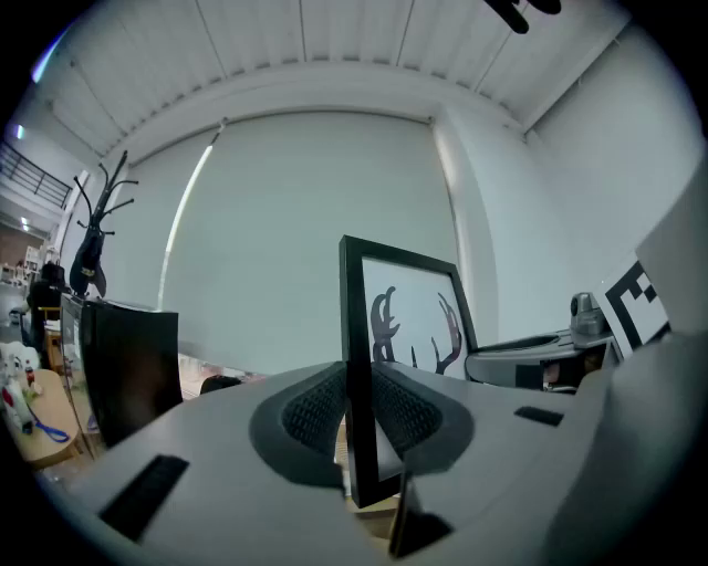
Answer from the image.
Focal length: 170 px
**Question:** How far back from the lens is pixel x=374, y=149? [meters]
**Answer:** 0.896 m

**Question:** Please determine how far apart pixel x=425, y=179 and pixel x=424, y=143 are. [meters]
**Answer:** 0.400 m

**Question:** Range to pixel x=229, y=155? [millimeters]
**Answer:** 816 mm

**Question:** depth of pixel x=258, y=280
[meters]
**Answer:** 0.698 m

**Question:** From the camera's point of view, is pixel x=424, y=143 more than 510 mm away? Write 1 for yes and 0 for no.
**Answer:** 1

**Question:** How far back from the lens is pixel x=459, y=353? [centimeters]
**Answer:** 14.3 cm

